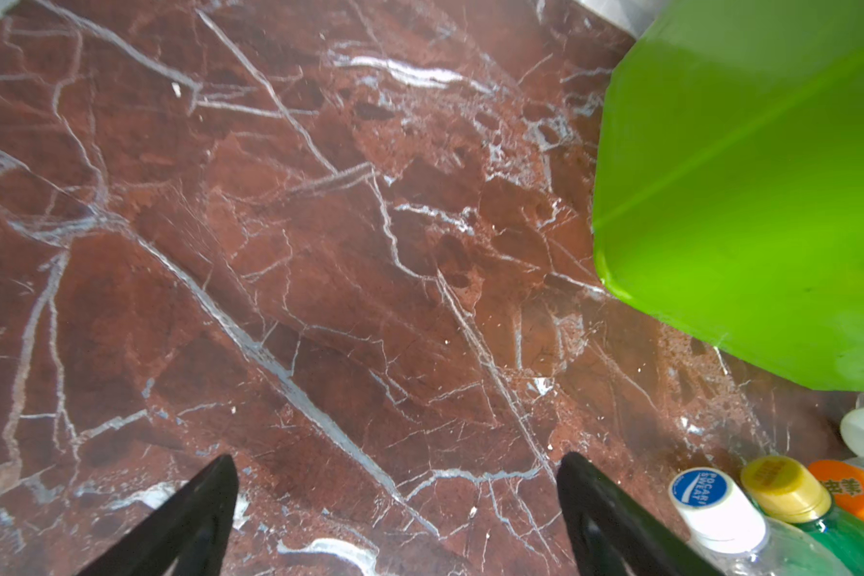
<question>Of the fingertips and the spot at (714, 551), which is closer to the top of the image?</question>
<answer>The fingertips are closer to the top edge than the spot at (714, 551).</answer>
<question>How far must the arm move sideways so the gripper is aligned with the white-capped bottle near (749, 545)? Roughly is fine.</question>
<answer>Looks like 0.17 m right.</answer>
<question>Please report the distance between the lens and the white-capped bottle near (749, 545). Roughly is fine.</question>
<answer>Somewhere near 0.16 m.</answer>
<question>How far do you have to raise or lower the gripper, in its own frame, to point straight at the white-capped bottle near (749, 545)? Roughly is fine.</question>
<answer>You'd move 0.09 m down.</answer>
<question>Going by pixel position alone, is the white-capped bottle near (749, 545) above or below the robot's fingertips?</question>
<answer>The white-capped bottle near (749, 545) appears below the robot's fingertips in the photo.</answer>
